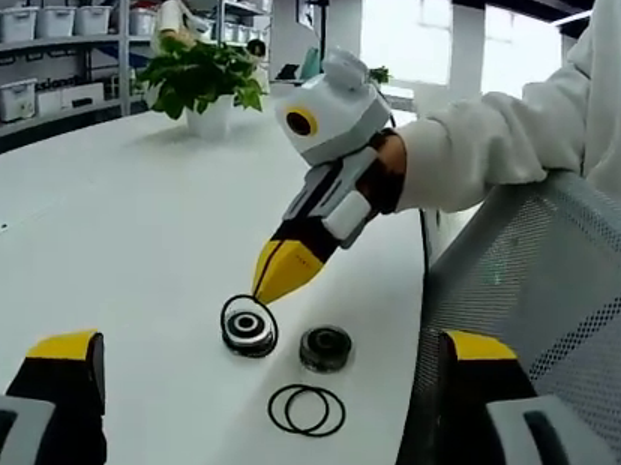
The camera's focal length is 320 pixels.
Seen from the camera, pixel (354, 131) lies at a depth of 0.22 metres.
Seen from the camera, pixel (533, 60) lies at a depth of 4.10 metres.
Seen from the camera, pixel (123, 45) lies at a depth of 1.85 metres.
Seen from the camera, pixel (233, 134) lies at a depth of 0.92 metres.
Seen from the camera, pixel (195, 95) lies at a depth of 0.77 metres.
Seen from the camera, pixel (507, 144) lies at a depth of 0.25 metres.
